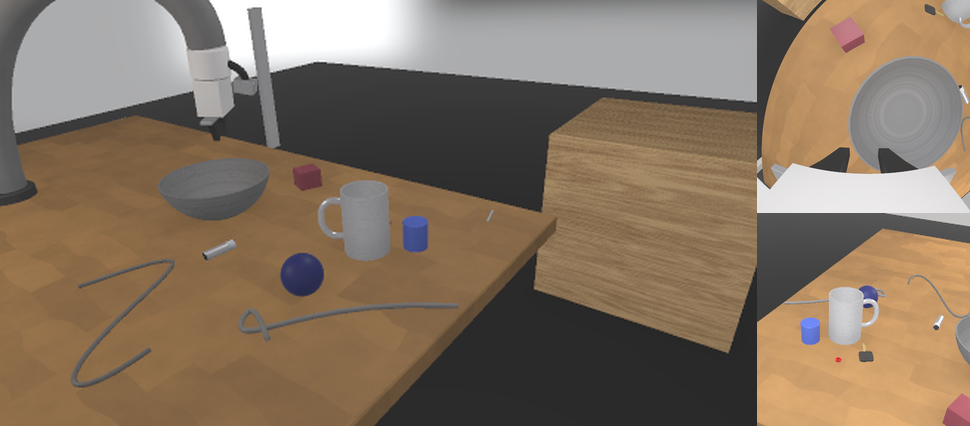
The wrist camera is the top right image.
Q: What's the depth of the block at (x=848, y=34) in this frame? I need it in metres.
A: Close to 0.139 m.
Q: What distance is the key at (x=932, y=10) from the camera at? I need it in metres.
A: That's 0.137 m.
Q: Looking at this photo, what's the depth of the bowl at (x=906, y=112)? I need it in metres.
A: The camera is 0.193 m from the bowl at (x=906, y=112).
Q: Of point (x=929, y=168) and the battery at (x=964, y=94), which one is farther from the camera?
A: The battery at (x=964, y=94) is deeper.
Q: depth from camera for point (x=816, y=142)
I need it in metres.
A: About 0.223 m.
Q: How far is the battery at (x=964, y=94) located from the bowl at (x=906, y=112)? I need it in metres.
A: approx 0.155 m
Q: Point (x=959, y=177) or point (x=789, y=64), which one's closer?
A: Looks like point (x=789, y=64).
